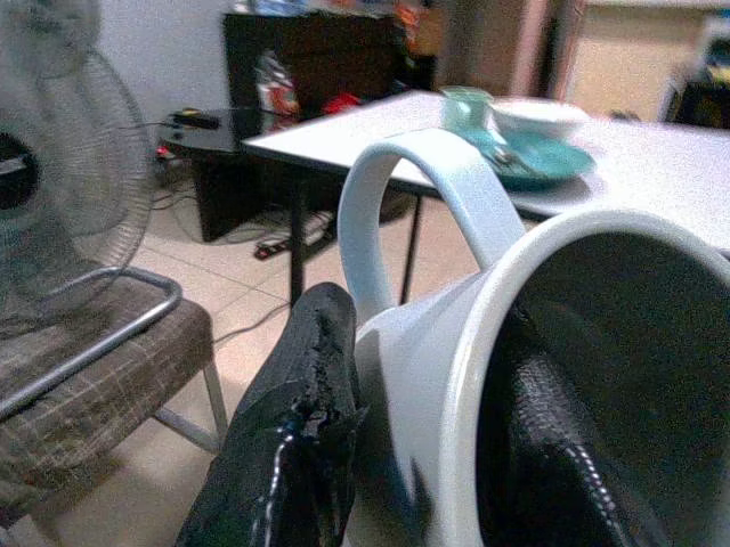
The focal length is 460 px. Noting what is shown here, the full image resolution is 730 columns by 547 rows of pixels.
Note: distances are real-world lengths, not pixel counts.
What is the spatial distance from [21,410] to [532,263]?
794 millimetres

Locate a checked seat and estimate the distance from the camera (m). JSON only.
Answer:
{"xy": [80, 343], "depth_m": 0.758}

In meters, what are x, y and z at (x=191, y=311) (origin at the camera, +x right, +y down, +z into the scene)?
(-0.312, 0.079, 0.840)

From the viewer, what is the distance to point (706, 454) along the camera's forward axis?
89 millimetres

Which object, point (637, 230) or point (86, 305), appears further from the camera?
point (86, 305)

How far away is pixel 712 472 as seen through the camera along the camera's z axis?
0.087 metres

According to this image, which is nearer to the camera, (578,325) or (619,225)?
(619,225)

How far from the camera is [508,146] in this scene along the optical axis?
2.341ft

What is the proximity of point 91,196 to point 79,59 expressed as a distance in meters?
0.187

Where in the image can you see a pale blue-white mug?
(546, 332)

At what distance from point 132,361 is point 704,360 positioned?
80.9 centimetres

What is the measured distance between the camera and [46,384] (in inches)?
26.47

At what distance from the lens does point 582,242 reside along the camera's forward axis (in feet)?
0.240

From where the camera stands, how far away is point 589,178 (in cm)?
66.0

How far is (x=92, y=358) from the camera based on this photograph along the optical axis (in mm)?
724

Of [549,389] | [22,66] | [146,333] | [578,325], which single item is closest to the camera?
[549,389]

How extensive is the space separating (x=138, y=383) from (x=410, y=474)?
0.796 metres

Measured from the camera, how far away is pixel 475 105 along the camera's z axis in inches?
29.33

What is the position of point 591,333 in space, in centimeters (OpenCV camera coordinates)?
(5.2, 1.5, 10.5)
